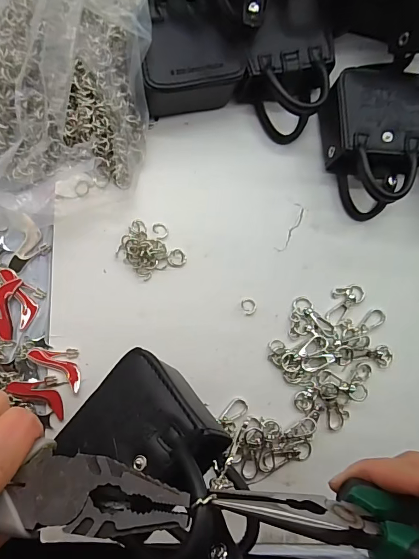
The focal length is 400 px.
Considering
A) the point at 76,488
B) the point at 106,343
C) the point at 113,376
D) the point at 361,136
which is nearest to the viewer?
the point at 76,488

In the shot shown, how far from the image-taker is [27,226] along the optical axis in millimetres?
298

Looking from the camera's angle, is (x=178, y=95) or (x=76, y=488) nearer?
(x=76, y=488)

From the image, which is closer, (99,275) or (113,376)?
(113,376)

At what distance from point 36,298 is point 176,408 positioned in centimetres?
17.2

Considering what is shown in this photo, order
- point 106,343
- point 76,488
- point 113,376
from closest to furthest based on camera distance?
point 76,488, point 113,376, point 106,343

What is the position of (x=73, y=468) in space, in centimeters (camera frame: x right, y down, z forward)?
(-5.3, 7.3, 13.9)

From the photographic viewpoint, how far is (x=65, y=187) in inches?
12.11

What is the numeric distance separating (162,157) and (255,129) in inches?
3.09

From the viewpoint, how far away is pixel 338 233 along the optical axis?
35.0cm

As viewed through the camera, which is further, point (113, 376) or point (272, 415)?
point (272, 415)

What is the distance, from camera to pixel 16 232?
297mm

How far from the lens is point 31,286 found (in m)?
0.29

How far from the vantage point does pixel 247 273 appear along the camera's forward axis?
329mm

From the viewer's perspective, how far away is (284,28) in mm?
347

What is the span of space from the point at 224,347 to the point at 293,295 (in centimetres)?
7.0

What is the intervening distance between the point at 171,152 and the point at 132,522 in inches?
10.86

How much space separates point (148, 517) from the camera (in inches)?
5.16

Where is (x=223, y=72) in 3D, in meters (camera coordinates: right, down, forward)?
(0.006, -0.143, 0.314)

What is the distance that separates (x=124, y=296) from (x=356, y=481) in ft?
0.65

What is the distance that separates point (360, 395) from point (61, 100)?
315 mm

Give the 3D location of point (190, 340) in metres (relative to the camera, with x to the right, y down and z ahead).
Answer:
(-0.016, 0.049, 0.307)

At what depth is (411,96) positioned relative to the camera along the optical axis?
341 millimetres
